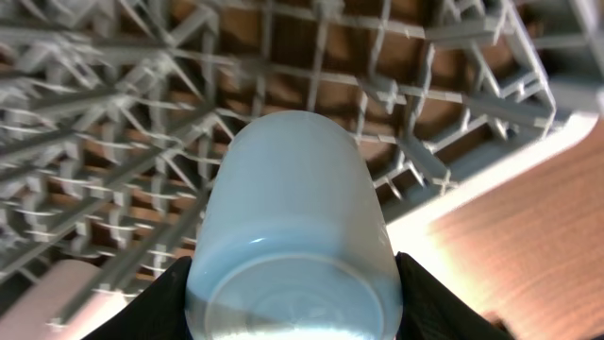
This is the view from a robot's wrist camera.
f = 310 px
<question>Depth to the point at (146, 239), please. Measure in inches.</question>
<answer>around 9.6 inches</answer>
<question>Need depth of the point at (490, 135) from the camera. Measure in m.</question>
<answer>around 0.232 meters</answer>
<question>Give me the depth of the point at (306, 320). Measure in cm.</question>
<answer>around 7.4 centimeters</answer>
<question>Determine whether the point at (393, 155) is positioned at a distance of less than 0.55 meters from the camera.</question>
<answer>yes</answer>
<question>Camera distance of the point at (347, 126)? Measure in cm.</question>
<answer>around 23.9 centimeters</answer>
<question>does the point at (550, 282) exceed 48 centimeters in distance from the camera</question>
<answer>no</answer>
